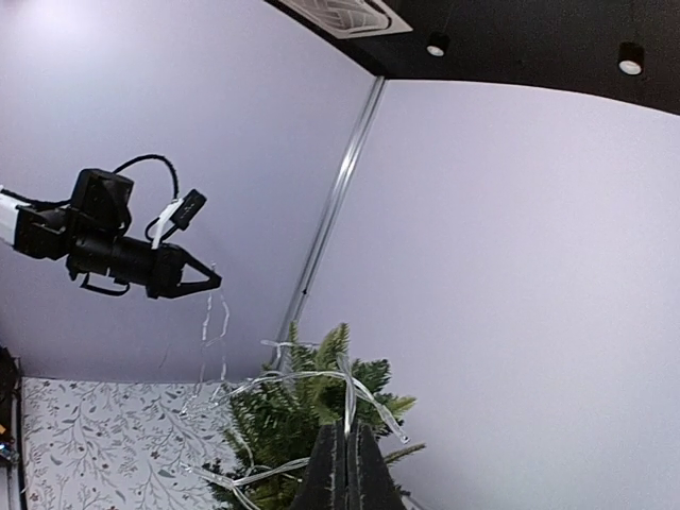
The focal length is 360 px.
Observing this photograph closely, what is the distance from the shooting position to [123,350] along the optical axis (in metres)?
0.743

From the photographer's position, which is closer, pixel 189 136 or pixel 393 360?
pixel 189 136

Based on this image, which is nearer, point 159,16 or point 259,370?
point 159,16

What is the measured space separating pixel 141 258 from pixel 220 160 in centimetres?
42.6

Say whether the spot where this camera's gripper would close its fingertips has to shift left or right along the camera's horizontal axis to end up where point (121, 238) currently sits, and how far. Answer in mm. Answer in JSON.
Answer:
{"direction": "left", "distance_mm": 275}

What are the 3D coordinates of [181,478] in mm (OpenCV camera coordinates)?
(-288, 404, 520)

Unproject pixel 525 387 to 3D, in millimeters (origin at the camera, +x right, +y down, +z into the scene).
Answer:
(346, 253, 592)

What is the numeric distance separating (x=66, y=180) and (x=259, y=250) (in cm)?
50.6

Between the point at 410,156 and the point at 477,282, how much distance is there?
361 millimetres

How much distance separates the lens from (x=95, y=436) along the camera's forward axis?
1.666 feet

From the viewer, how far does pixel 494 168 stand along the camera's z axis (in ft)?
2.347

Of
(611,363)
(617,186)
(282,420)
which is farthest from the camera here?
(617,186)

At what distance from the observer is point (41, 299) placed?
579 mm

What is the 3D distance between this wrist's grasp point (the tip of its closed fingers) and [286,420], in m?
0.273

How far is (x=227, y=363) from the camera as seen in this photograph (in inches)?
38.08

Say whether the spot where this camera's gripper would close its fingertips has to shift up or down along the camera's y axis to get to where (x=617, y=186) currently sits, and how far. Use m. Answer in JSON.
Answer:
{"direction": "up", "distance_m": 0.175}

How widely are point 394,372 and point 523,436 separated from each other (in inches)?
12.99

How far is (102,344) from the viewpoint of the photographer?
700mm

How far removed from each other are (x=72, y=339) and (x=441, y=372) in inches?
32.46

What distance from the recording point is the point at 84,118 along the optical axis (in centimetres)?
54.1

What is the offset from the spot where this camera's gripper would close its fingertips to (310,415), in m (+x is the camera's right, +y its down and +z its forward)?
(-0.032, 0.108, 0.240)

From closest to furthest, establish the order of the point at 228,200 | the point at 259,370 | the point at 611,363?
the point at 611,363
the point at 228,200
the point at 259,370

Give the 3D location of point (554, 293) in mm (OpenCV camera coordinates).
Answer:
(394, 75, 591)

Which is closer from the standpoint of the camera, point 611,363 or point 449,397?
point 611,363

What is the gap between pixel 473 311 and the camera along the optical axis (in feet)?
2.299

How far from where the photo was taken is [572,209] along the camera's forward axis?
0.587 m

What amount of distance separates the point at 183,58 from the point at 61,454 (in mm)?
788
